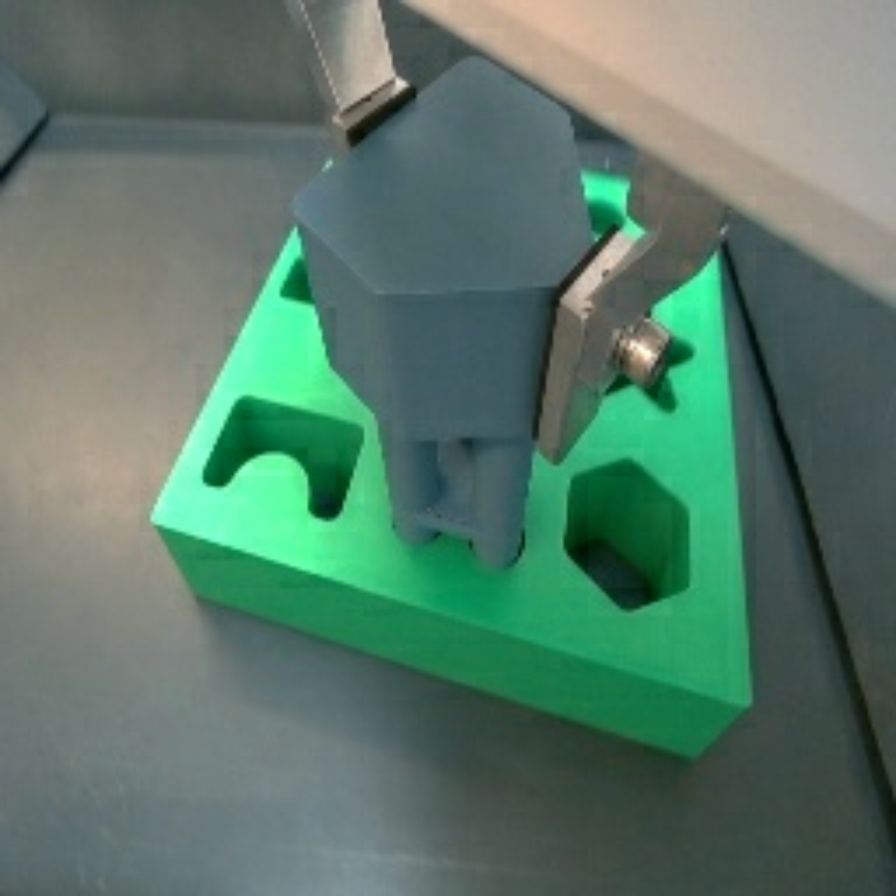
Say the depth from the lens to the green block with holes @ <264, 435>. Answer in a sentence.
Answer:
Along the camera's viewing axis, the green block with holes @ <264, 435> is 0.249 m out.
